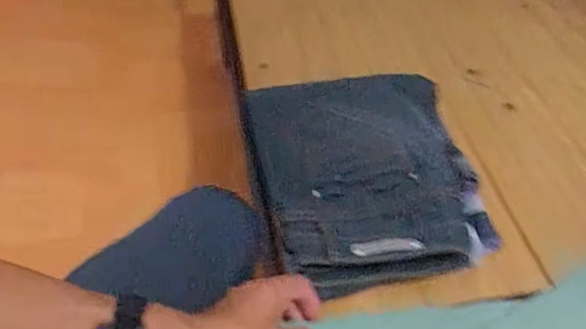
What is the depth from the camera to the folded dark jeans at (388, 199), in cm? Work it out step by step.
Edge pixels: (270, 217), (474, 171)
True span parallel to the image plane ≈ 25.5 cm
Span in the image = √((474 − 270)² + (217 − 171)²) = 209 px
Focal length ≈ 500 px
Depth = focal length × true span ÷ span in the image = 500 × 25.5 ÷ 209 = 61.0 cm
